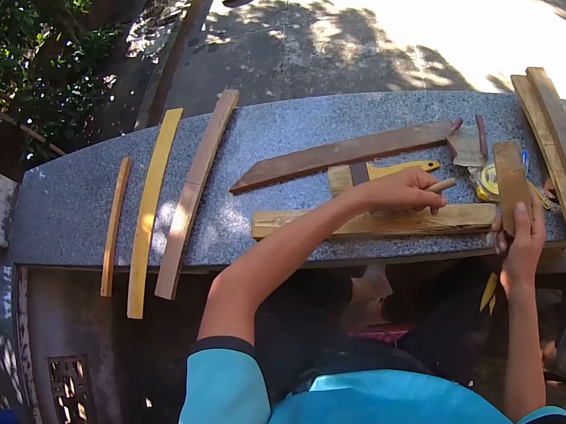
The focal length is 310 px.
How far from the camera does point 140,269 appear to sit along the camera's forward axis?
1.801 feet

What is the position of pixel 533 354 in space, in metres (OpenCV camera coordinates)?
(0.306, 0.183, 0.264)

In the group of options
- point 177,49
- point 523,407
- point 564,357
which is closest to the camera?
point 523,407

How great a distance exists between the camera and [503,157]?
31.7 centimetres

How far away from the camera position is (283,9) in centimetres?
197.9

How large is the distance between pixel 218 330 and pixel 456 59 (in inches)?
79.06

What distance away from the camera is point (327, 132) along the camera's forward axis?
1.742 ft

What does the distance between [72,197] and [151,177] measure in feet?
0.98

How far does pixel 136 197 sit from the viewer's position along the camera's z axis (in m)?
0.60

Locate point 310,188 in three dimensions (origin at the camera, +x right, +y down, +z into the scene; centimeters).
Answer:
(4.4, -3.8, 50.5)

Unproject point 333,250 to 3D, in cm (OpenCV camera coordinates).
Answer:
(7.7, 5.8, 46.6)

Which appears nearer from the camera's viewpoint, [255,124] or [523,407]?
[523,407]

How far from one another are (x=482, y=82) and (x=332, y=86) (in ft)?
3.00

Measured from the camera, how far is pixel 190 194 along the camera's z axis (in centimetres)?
53.6

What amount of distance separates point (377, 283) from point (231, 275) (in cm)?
59.7

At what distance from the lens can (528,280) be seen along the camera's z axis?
0.927 feet

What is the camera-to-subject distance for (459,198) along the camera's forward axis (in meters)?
0.44

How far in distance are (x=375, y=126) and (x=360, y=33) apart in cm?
161.8

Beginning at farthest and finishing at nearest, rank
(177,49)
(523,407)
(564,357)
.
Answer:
(177,49) → (564,357) → (523,407)

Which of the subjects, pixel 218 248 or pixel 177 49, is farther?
pixel 177 49

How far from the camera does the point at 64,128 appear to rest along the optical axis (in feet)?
7.93

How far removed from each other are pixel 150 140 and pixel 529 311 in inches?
29.75

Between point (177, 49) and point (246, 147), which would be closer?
point (246, 147)
